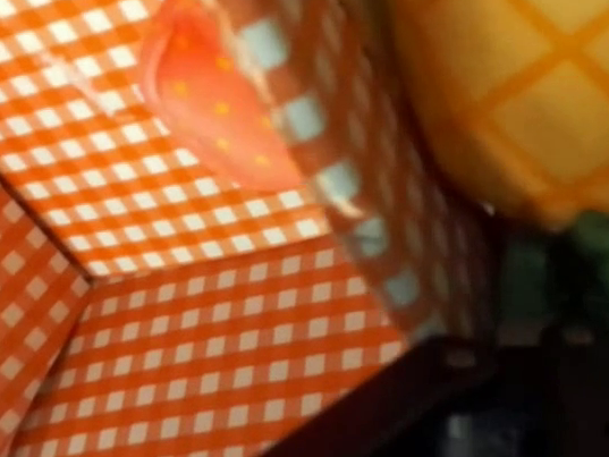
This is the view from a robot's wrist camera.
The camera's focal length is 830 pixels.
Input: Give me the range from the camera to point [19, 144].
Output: 10.0 in
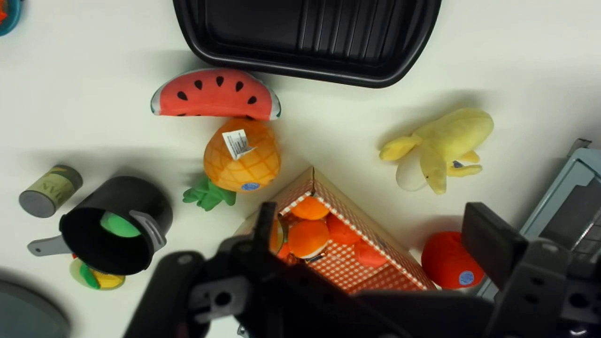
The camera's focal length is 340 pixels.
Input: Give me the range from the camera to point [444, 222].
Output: 19.9 in
